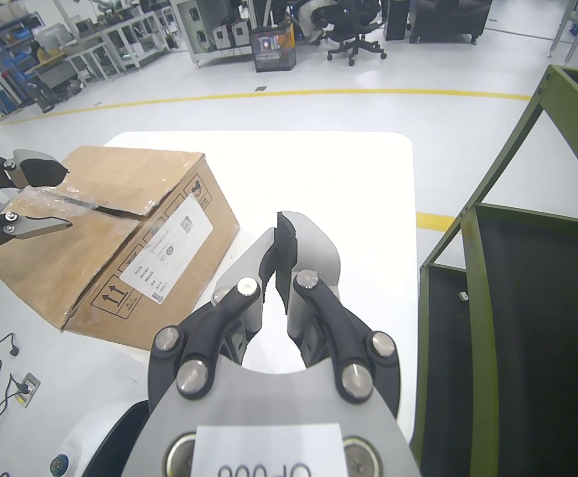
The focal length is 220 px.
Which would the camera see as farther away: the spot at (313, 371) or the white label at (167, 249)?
white label at (167, 249)
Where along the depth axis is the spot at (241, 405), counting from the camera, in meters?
0.05
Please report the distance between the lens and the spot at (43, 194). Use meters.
0.29
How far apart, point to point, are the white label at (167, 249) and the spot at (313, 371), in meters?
0.26
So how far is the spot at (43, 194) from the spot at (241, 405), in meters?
0.44
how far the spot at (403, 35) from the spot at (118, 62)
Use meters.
4.59
